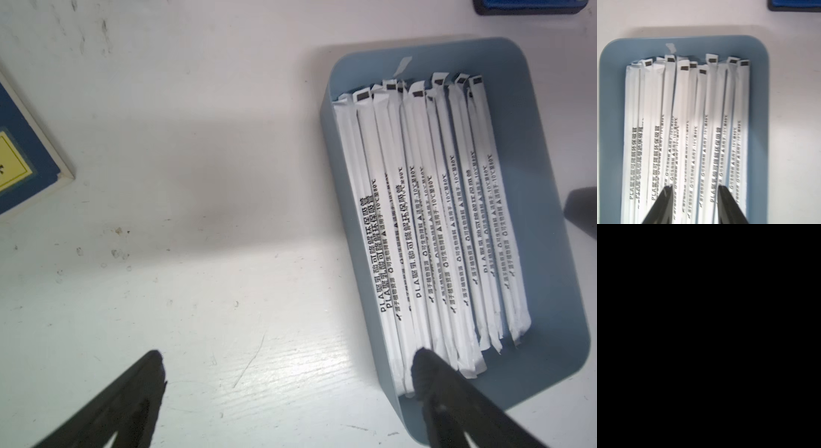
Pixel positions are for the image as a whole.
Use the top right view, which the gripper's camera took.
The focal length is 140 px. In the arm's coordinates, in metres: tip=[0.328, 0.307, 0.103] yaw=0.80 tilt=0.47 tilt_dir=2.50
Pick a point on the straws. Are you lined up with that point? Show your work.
Straws: pixel (686, 110)
Spot straight below the gripper: (696, 155)
Gap right in the picture: about -0.014 m
Gap up in the picture: about 0.055 m
Picture right, in the arm's axes = (cos(yaw), sin(yaw)) = (cos(0.80), sin(0.80)) = (0.697, 0.717)
Picture up, in the arm's axes = (-sin(yaw), cos(yaw)) = (-0.717, 0.697)
Move = gap right * picture right + gap up * picture up = -0.014 * (0.697, 0.717) + 0.055 * (-0.717, 0.697) = (-0.049, 0.028) m
New position = tip + move = (0.328, 0.307) + (-0.049, 0.028) = (0.279, 0.335) m
Length of the move = sqrt((-0.049)^2 + 0.028^2) = 0.056 m
Lined up (within 0.02 m)? 0.056 >= 0.02, so no
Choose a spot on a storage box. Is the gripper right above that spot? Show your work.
Storage box: pixel (760, 118)
Spot straight below the gripper: (696, 155)
Gap right in the picture: about 0.071 m
Gap up in the picture: about 0.046 m
Picture right, in the arm's axes = (cos(yaw), sin(yaw)) = (cos(0.80), sin(0.80)) = (0.697, 0.717)
Picture up, in the arm's axes = (-sin(yaw), cos(yaw)) = (-0.717, 0.697)
Move = gap right * picture right + gap up * picture up = 0.071 * (0.697, 0.717) + 0.046 * (-0.717, 0.697) = (0.017, 0.083) m
New position = tip + move = (0.328, 0.307) + (0.017, 0.083) = (0.345, 0.390) m
Length of the move = sqrt(0.017^2 + 0.083^2) = 0.085 m
Lined up (within 0.02 m)? 0.085 >= 0.02, so no
